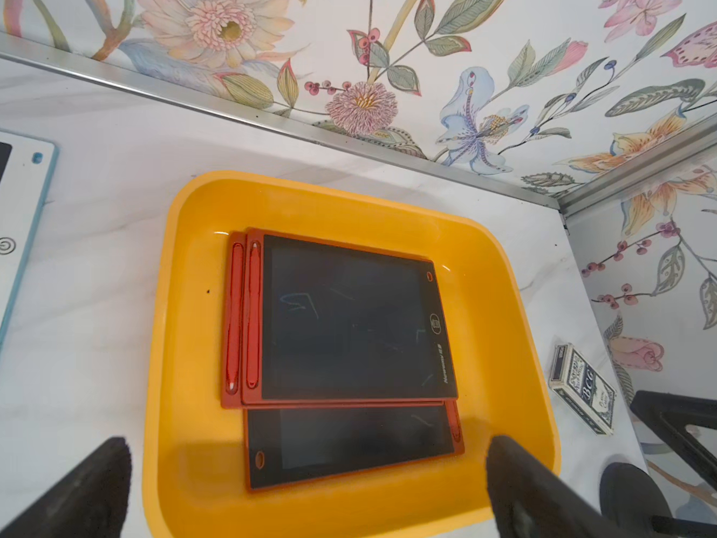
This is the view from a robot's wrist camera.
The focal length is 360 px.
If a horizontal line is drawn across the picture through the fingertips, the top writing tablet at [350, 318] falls above it.
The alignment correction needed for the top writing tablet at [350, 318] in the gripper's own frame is 3.7 centimeters right and 11.8 centimeters down.
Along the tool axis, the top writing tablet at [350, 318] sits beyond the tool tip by 21.7 centimeters.
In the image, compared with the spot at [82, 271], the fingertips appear lower.
